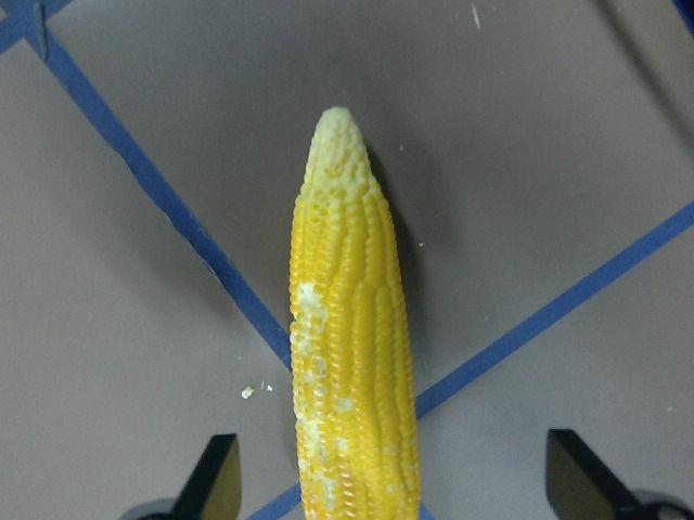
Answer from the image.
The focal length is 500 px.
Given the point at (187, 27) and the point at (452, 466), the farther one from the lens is the point at (452, 466).
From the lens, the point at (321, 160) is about 0.197 m away.
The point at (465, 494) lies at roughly 0.255 m from the camera.
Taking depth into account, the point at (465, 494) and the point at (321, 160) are 0.182 m apart.
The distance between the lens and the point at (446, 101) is 0.223 m.
